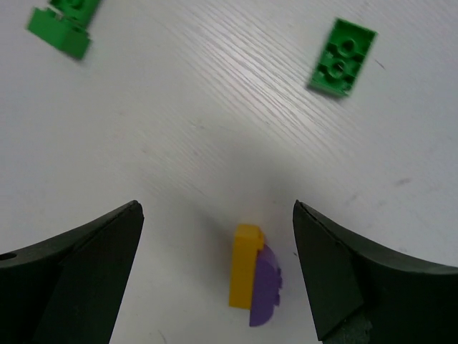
Can you tell me whether moving the gripper 0.3 metres forward would bring its fingertips beyond the green brick at <338, 69>?

Yes.

Which side of the orange-yellow brick at <248, 243> is the green brick at <338, 69> on in the image, left or right?

right

The orange-yellow brick at <248, 243> is the goal: which vertical direction on screen gets the green brick at <338, 69> there?

down

